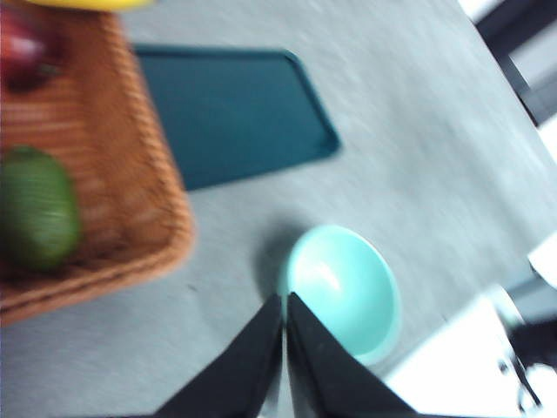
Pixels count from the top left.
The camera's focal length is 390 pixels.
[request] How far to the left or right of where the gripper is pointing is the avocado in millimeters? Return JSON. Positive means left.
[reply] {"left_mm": 150}
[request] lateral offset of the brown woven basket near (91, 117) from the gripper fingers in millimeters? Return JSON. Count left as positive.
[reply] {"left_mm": 165}
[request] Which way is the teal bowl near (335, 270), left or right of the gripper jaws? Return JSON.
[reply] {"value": "right"}
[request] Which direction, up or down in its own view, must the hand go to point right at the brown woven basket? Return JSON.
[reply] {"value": "up"}
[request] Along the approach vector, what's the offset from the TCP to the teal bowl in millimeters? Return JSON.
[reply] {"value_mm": 266}
